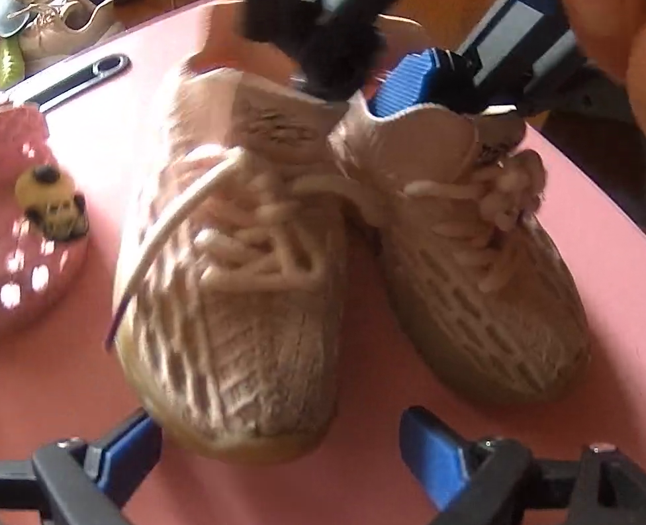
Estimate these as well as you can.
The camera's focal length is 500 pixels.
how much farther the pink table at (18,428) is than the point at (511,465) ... 6.1 cm
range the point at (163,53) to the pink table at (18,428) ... 22.0 cm
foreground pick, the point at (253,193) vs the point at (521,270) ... the point at (253,193)
